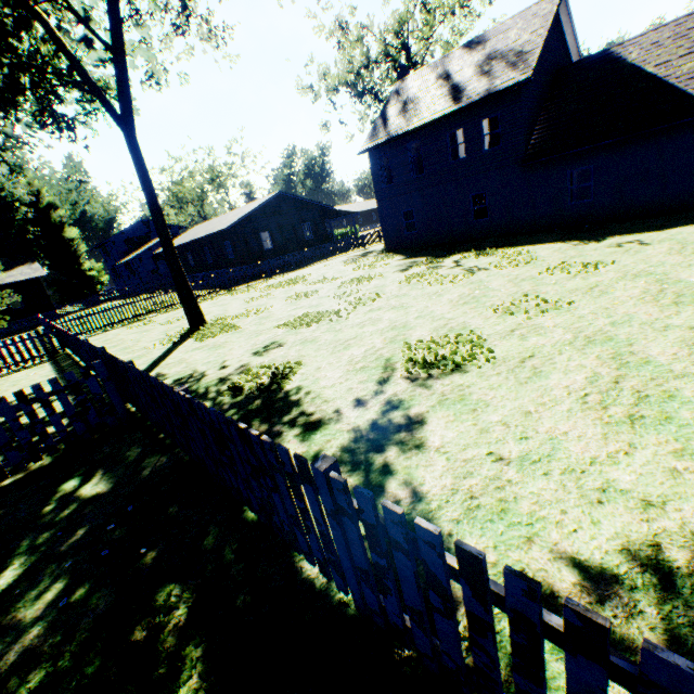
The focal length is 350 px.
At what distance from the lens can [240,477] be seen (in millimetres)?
3365

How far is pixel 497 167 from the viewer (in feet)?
61.6

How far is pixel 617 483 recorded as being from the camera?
300 centimetres

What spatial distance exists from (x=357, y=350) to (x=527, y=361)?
11.0ft

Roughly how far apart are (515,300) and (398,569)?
7698 mm

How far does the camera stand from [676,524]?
2.56m

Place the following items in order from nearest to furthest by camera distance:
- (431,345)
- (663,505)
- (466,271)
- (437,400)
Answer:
(663,505), (437,400), (431,345), (466,271)

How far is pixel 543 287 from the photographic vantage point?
8719 millimetres

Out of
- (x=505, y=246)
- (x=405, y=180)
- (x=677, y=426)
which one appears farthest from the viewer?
(x=405, y=180)

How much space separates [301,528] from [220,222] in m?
36.8

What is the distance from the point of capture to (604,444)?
11.3 feet

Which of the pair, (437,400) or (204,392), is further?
(204,392)

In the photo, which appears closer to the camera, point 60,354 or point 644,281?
point 644,281

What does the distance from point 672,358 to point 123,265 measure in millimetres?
62278

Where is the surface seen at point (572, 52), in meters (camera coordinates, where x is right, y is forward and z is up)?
(13.40, 20.67, 17.54)

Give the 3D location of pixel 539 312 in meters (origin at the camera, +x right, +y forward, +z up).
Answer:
(3.98, 7.18, 0.71)

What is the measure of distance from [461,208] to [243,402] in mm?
19511

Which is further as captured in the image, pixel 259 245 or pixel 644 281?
pixel 259 245

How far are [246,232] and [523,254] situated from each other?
80.6 ft

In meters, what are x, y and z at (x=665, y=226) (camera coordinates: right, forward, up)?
(11.28, 12.30, 4.28)

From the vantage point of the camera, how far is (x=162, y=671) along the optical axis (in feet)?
7.92

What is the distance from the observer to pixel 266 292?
779 inches

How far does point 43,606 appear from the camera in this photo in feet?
10.3
